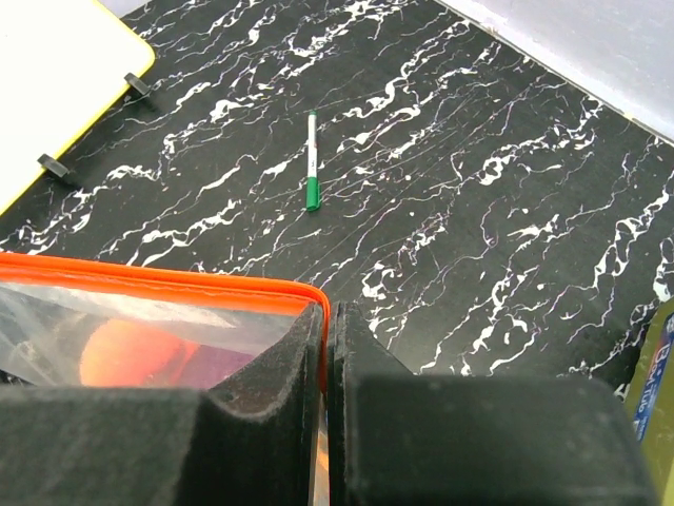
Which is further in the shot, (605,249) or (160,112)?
(160,112)

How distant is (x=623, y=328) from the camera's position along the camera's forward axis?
0.433 metres

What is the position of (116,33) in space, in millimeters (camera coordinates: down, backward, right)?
(-278, -588, -279)

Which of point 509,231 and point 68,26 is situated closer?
point 509,231

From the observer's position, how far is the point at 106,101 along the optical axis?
57.3 centimetres

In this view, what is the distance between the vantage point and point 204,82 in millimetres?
619

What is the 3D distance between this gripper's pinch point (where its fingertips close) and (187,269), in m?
0.381

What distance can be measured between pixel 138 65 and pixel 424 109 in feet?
1.211

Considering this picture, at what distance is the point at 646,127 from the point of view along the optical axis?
0.538 metres

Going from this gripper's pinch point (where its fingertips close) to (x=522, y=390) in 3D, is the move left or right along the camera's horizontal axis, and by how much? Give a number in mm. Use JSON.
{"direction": "right", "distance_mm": 16}

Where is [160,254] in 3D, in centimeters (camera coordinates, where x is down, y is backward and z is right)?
(0.2, -50.8, -19.3)

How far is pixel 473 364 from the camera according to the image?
1.410 ft

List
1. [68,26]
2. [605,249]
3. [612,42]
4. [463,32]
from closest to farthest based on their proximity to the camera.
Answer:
[605,249] < [612,42] < [68,26] < [463,32]

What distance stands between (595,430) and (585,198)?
0.541 m

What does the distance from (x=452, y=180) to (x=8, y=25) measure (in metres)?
0.543

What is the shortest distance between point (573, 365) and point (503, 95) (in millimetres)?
343

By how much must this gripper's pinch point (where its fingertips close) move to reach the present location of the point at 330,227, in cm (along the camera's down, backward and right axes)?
(-4.7, -35.8, -0.5)

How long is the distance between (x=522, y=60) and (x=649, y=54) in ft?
0.489

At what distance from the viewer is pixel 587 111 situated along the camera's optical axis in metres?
0.553

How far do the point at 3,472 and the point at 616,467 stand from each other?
0.041m

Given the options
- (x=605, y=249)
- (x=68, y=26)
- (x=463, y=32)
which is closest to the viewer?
(x=605, y=249)

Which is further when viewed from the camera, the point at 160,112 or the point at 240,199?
the point at 160,112

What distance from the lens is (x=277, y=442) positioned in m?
0.062

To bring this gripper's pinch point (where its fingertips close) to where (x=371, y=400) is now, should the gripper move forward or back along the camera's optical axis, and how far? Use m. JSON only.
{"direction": "back", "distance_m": 0.110}

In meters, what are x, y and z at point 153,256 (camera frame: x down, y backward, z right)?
(0.004, -0.508, -0.201)

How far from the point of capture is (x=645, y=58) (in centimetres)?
50.2

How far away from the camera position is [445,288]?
466 mm
